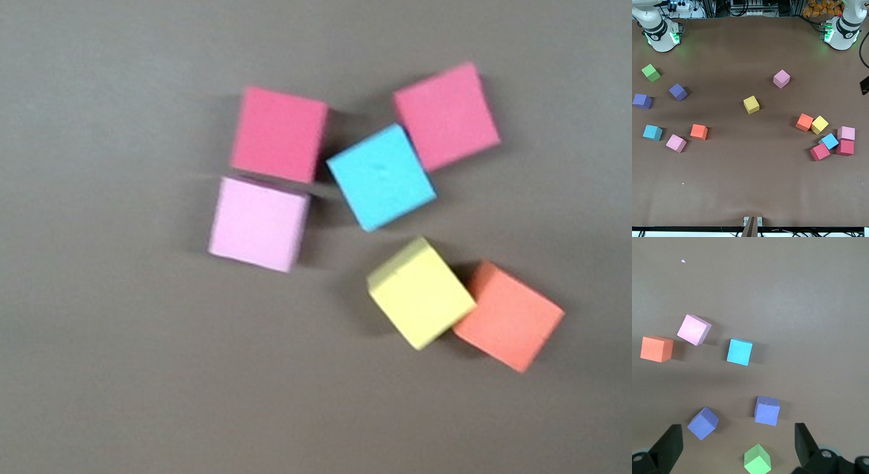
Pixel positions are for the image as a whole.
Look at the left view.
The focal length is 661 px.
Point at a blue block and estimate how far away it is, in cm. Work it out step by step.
Position in the image: (379, 178)
Edge pixels: (362, 142), (402, 215)
Span in the image = √((402 − 362)² + (215 − 142)²) = 83 px
Physical span ≈ 6.1 cm
Depth = focal length × physical span ÷ span in the image = 661 × 6.1 ÷ 83 = 48.6 cm
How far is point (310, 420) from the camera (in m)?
0.600
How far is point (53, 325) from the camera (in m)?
0.589
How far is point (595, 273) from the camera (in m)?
0.559
